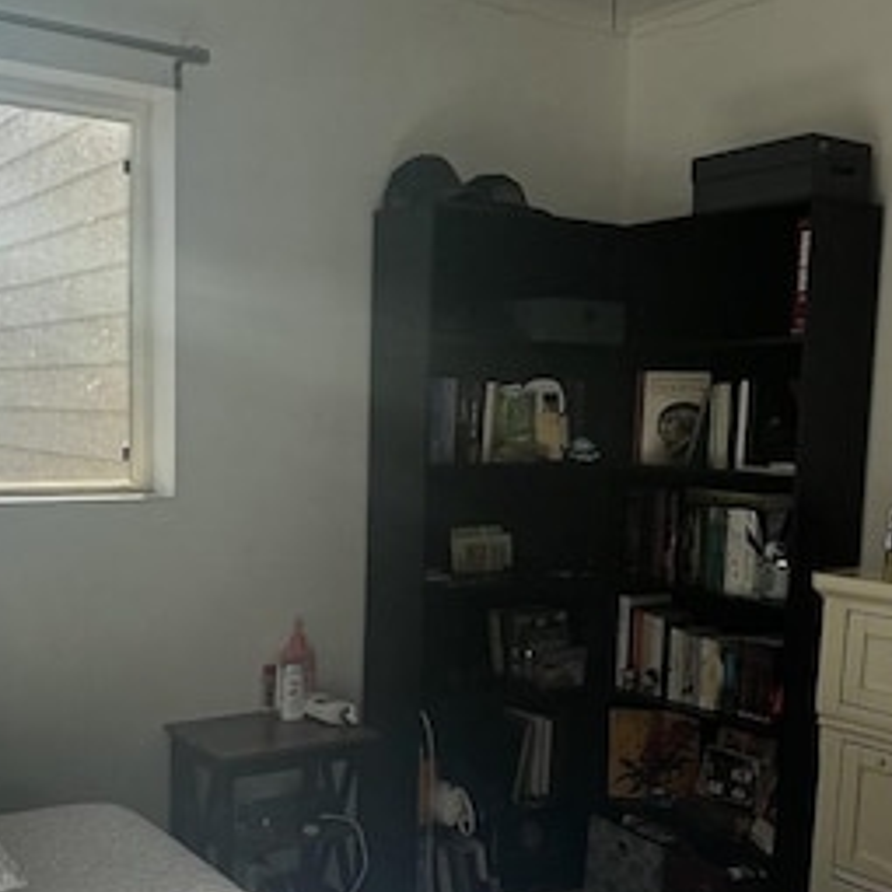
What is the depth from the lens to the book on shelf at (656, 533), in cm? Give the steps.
Edges: (656, 479), (656, 590)
Actual size parallel to the image plane ≈ 30.8 cm
Size in pixels = 590 - 479 = 111 px
Focal length ≈ 1220 px
Depth = focal length * actual size / size in pixels = 1220 * 30.8 / 111 = 338.5 cm
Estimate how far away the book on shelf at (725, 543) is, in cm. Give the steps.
Edges: (677, 550), (788, 550)
Actual size parallel to the image plane ≈ 28.4 cm
Size in pixels = 788 - 677 = 111 px
Depth = focal length * actual size / size in pixels = 1220 * 28.4 / 111 = 312.1 cm
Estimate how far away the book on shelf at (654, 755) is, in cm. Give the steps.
Edges: (654, 707), (654, 804)
Actual size parallel to the image plane ≈ 27.0 cm
Size in pixels = 804 - 707 = 97 px
Depth = focal length * actual size / size in pixels = 1220 * 27.0 / 97 = 339.6 cm
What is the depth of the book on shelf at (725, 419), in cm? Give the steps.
Edges: (730, 381), (725, 471)
Actual size parallel to the image plane ≈ 23.6 cm
Size in pixels = sqrt((730 - 725)^2 + (471 - 381)^2) = 90 px
Depth = focal length * actual size / size in pixels = 1220 * 23.6 / 90 = 319.9 cm
